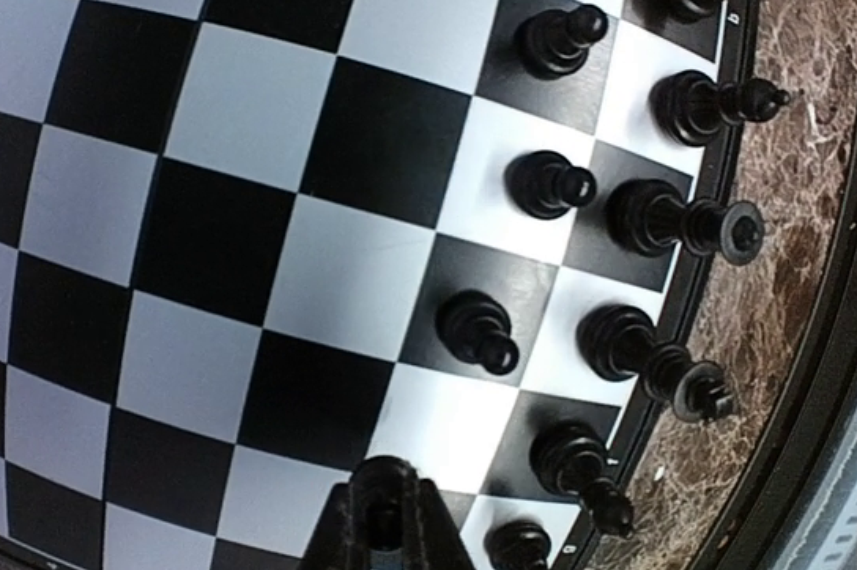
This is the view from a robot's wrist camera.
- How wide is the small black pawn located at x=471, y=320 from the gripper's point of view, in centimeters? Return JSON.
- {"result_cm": 1.5}
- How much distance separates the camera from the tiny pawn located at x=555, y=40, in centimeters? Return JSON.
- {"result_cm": 10.9}
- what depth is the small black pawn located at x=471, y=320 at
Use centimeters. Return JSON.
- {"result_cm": 11.4}
